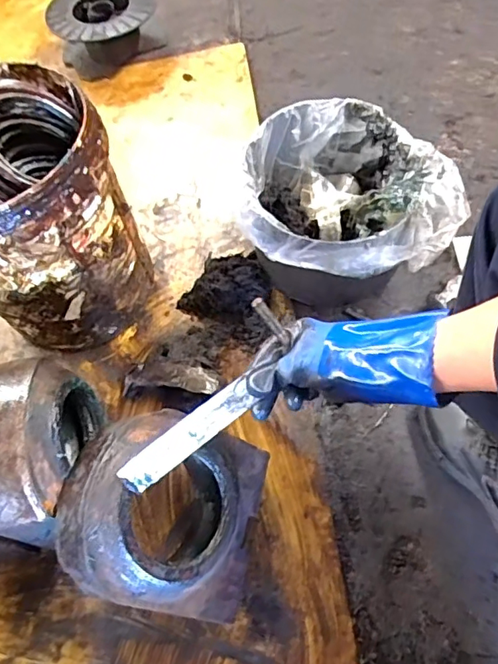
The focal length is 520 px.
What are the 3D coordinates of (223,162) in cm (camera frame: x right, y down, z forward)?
(-5.0, -34.4, 108.1)

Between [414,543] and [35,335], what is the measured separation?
0.660 meters

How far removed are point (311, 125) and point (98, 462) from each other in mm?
626

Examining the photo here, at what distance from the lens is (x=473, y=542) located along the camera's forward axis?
67.2 cm

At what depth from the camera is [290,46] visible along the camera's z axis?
1.245m

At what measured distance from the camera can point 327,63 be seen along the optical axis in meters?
1.205

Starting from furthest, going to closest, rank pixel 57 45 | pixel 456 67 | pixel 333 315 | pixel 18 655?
pixel 57 45 → pixel 456 67 → pixel 333 315 → pixel 18 655

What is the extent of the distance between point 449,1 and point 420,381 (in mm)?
1246

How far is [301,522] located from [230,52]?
1.061 meters

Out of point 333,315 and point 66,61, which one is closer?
point 333,315

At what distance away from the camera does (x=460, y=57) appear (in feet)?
3.873

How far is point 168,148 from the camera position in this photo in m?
1.107

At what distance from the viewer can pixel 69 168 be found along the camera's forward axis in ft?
2.117

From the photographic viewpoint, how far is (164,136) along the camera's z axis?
3.685 ft

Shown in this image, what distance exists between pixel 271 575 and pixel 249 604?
0.046m

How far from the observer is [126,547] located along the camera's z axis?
0.534 meters

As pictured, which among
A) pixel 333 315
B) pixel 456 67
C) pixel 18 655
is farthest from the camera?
pixel 456 67

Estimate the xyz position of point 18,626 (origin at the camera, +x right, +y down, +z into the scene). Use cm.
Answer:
(-31.1, 39.8, 69.0)

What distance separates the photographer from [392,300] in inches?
34.70

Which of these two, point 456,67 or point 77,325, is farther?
point 456,67

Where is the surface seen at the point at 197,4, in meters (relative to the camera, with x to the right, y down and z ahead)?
(-0.125, -0.812, 1.354)

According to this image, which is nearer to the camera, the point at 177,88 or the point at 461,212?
the point at 461,212

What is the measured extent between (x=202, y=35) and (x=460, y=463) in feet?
3.771
